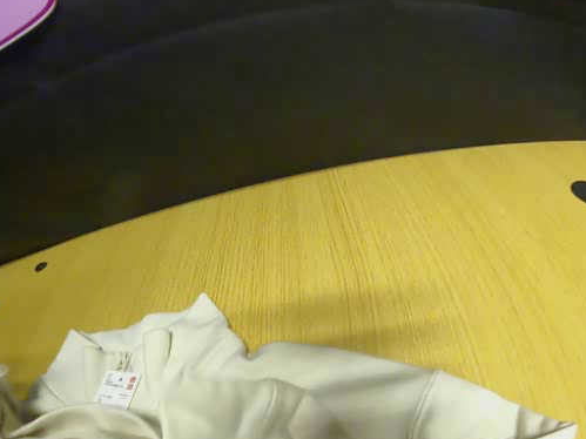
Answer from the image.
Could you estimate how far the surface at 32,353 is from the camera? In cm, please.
The depth is 33.5 centimeters.
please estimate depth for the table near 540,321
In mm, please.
232 millimeters.
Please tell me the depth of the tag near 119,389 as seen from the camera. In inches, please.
Depth: 10.1 inches.
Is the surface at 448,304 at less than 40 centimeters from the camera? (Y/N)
Y
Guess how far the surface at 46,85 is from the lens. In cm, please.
Its depth is about 27.6 centimeters.
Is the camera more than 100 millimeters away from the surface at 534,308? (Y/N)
Y
